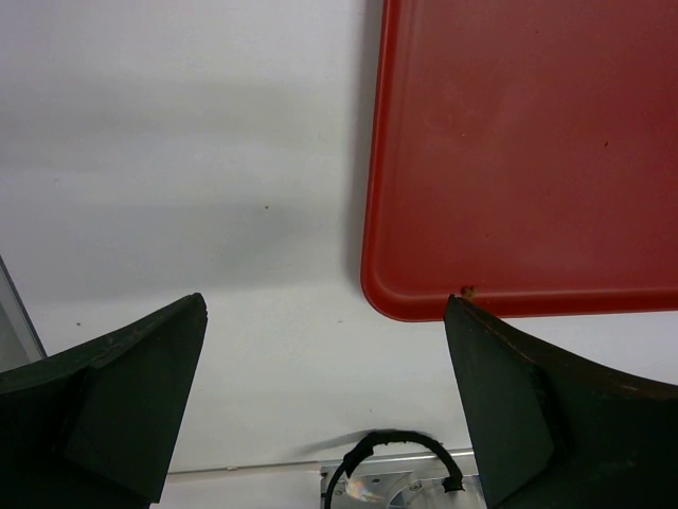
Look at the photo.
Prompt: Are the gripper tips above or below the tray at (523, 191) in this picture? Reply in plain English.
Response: In the picture, the gripper tips are below the tray at (523, 191).

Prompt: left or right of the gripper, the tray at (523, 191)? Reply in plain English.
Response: Right, no doubt.

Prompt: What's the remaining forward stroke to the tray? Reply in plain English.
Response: Looks like 8.2cm.

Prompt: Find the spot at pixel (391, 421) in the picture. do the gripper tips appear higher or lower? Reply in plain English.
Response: In the picture, the gripper tips appear higher than the spot at pixel (391, 421).

